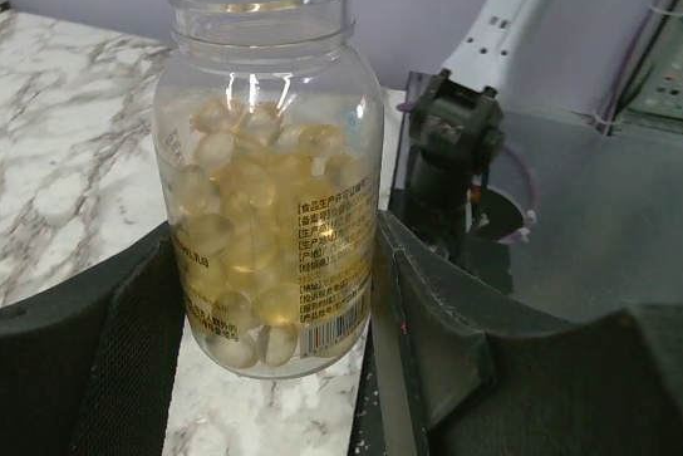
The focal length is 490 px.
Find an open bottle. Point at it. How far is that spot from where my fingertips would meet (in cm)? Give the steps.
Where the fingertips would meet: at (280, 222), depth ≈ 14.9 cm
Open bottle: at (271, 148), depth ≈ 9.5 cm
Forward = object depth − fingertip depth = 9.5 − 14.9 = -5.4 cm
Right of the fingertips ≈ 0.1 cm
Down from the fingertips ≈ -2.1 cm
Distance = √(forward² + right² + down²) = √((-5.4)² + 0.1² + (-2.1)²) = 5.8 cm
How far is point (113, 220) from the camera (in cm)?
48.6
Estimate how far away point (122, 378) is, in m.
0.09
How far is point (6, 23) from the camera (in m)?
0.81
